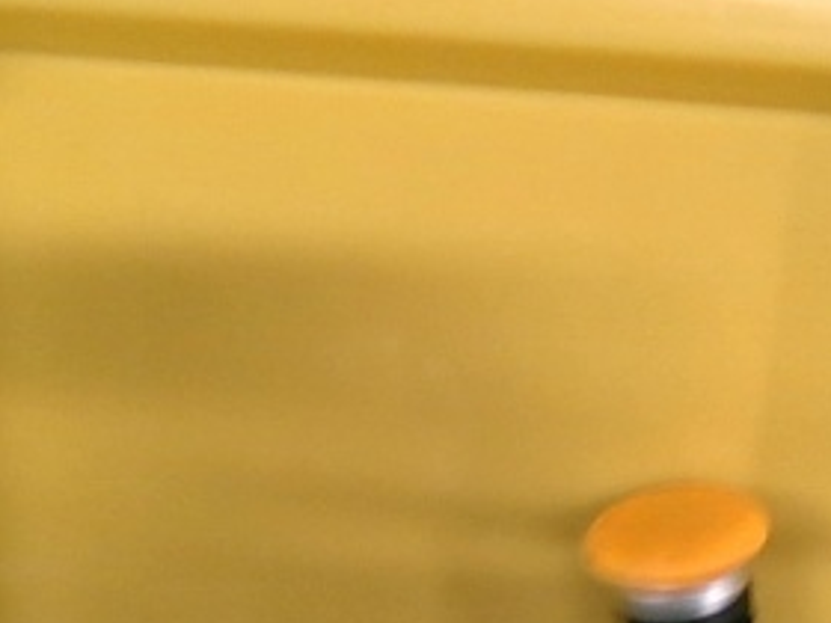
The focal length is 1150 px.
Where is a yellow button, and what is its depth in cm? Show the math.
Pixel: (672, 535)
Opposite edges: (586, 535), (767, 535)
Span in pixels = 767 - 586 = 181 px
Physical span ≈ 3.8 cm
Depth = focal length * physical span / span in pixels = 1150 * 3.8 / 181 = 24.1 cm
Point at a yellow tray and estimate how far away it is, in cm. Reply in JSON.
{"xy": [215, 310], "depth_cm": 25.5}
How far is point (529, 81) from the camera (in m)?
0.233
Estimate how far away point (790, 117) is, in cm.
23.6
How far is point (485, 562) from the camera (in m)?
0.270
